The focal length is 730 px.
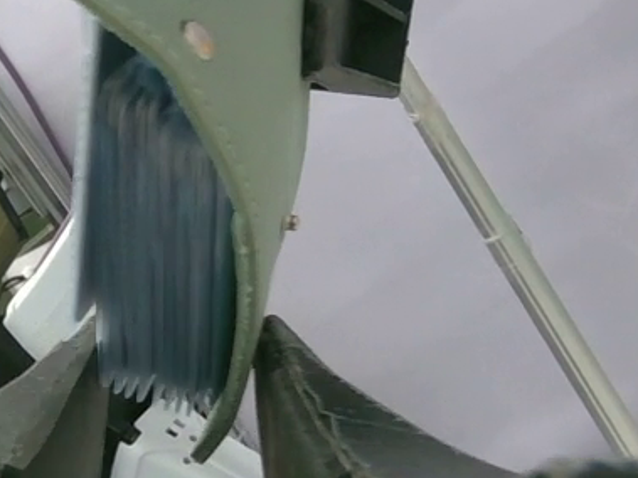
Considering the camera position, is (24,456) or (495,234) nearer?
(24,456)

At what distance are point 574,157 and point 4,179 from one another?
56.2cm

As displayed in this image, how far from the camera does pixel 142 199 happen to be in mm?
109

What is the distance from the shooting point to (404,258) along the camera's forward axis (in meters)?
0.721

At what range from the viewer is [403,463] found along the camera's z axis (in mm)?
76

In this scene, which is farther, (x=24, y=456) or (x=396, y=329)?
(x=396, y=329)

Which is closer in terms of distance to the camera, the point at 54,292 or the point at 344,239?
the point at 54,292

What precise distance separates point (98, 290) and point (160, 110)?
0.031 m

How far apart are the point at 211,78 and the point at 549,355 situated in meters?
0.668

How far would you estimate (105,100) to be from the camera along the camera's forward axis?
0.105 metres

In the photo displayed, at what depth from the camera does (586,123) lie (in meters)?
0.648

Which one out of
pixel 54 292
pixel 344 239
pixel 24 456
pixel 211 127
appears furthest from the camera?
pixel 344 239

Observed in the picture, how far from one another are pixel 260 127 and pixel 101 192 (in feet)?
0.087

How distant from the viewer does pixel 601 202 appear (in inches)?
26.15

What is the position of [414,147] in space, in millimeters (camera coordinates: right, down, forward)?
(83, -83, 686)

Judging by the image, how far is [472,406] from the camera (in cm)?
75.0

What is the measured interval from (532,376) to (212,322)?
25.95 inches

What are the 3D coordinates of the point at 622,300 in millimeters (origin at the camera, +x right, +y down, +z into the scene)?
(256, 54, 685)

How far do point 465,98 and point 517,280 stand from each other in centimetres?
19.4

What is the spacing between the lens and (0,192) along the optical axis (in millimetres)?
625

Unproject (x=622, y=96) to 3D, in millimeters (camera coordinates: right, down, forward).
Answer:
(237, -114, 636)

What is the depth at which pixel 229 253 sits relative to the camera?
110 mm

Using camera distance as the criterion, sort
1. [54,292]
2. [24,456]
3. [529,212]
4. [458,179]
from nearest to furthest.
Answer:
[24,456]
[54,292]
[458,179]
[529,212]
